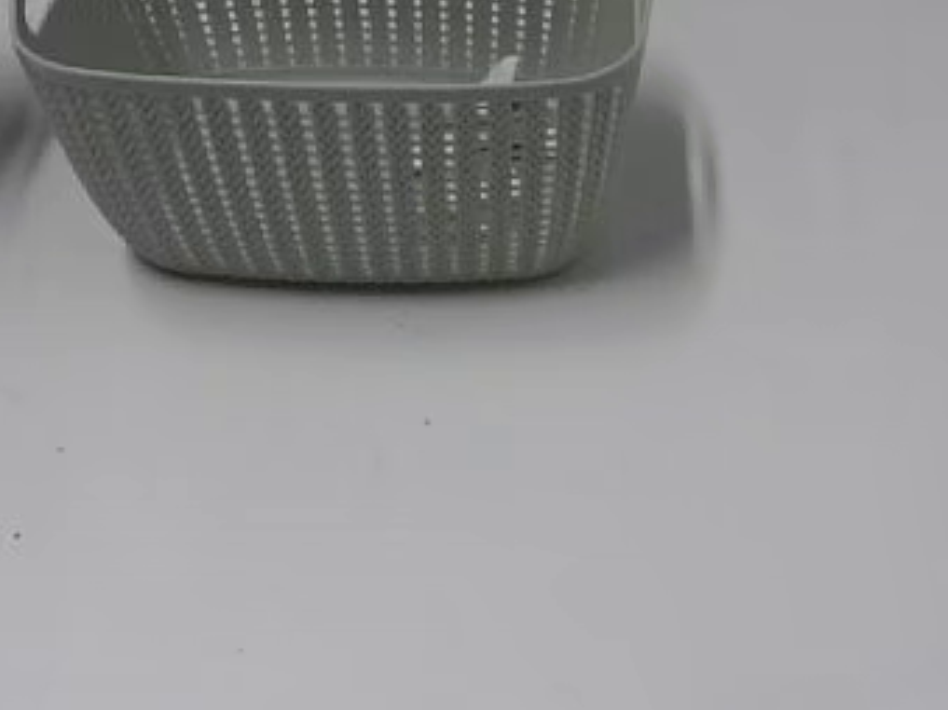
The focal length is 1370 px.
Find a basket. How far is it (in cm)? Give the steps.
Location: (336, 169)
Edges: (46, 110), (627, 110)
Size in pixels = 627 - 46 = 581 px
True size ≈ 18.2 cm
Distance from the camera = focal length · true size / size in pixels = 1370 · 18.2 / 581 = 42.9 cm
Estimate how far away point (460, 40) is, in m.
0.55
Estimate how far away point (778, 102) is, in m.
0.57
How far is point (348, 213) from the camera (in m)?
0.45
